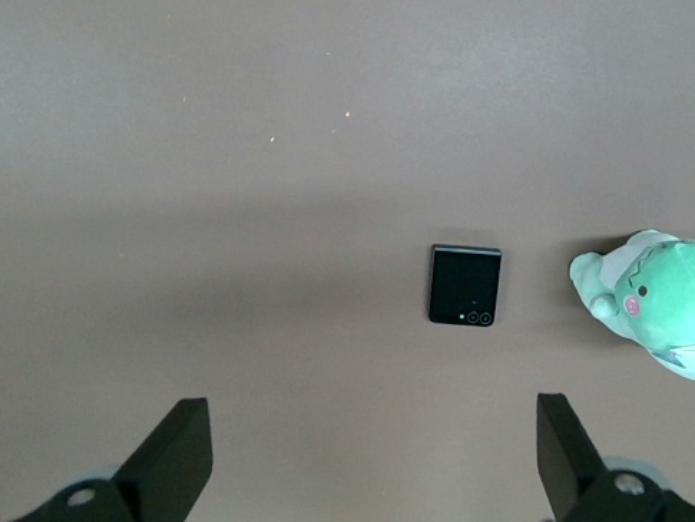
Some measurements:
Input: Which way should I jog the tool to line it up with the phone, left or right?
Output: right
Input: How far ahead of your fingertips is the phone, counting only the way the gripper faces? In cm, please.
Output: 41.4
